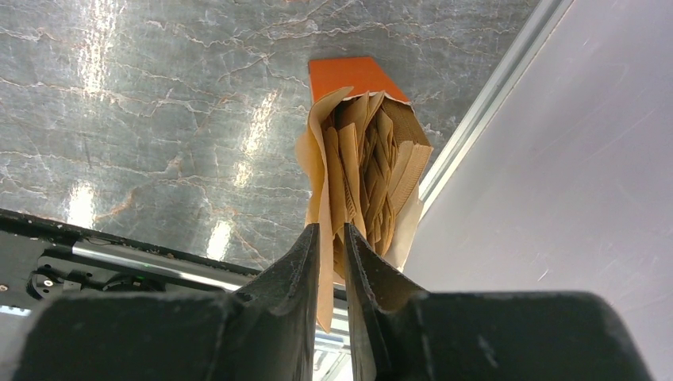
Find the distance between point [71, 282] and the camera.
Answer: About 38.4 cm from the camera.
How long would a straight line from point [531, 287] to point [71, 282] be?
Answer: Best guess: 47.3 cm.
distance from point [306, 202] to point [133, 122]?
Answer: Roughly 18.0 cm in a straight line.
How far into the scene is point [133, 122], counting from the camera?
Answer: About 30.7 cm from the camera.
